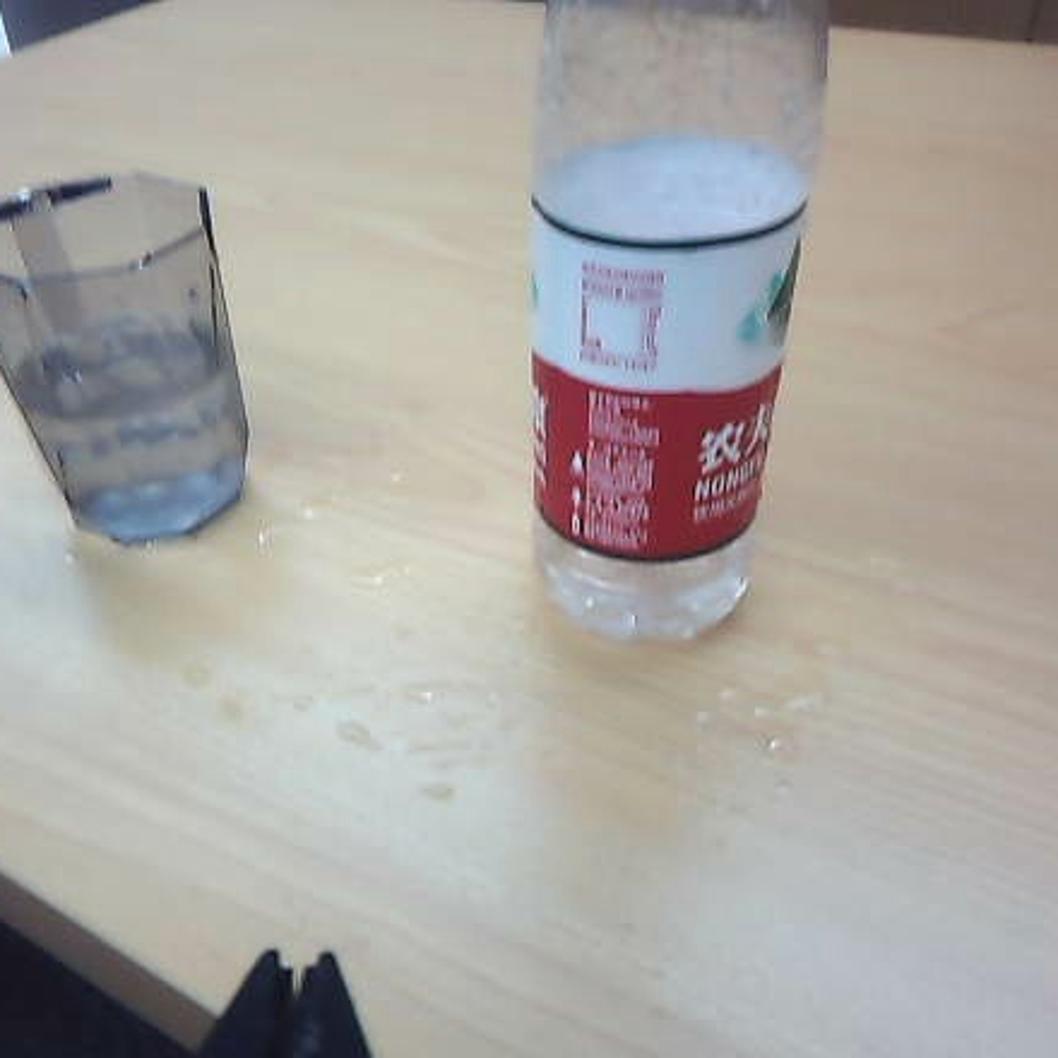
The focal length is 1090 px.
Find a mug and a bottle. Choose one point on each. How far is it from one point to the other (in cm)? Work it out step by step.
Mug: at (107, 359), depth ≈ 32.9 cm
Bottle: at (667, 337), depth ≈ 24.4 cm
Offset in the image plane ≈ 14.8 cm
Depth offset = 32.9 − 24.4 = 8.5 cm
Total distance = √(offset in the image plane² + depth offset²) = √(14.8² + 8.5²) = 17.1 cm
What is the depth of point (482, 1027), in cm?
23.5
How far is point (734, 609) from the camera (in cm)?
32.9
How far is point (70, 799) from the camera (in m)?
0.293
